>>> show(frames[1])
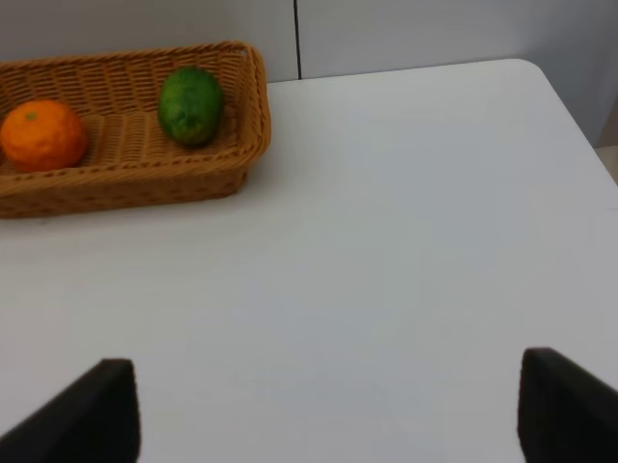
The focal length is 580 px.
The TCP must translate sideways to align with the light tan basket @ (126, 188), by 15 cm to the left.
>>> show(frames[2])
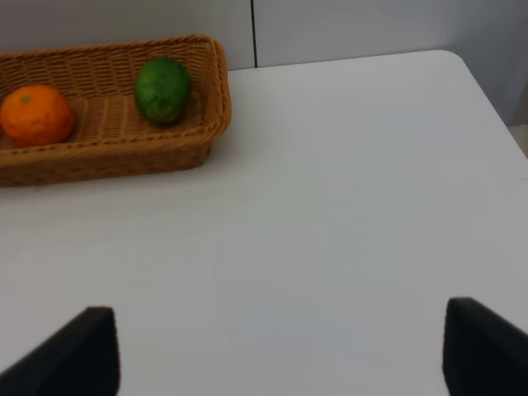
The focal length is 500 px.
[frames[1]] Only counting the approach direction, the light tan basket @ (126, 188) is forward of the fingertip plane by 35 cm.
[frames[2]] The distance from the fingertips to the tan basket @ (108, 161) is 39 cm.
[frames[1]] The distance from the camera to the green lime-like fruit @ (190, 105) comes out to 49 cm.
